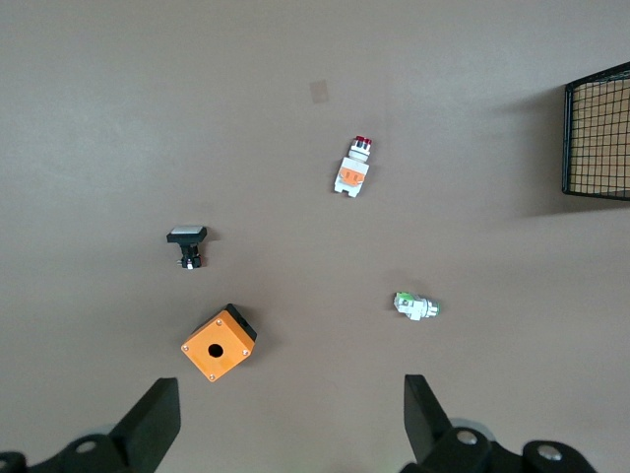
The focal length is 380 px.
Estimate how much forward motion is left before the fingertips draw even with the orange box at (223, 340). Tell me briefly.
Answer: Something like 372 millimeters.
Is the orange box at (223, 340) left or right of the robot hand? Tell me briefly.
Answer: Confirmed: left.
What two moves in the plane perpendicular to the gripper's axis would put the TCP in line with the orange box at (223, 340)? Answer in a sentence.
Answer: Shift 125 millimeters to the left and 113 millimeters down.
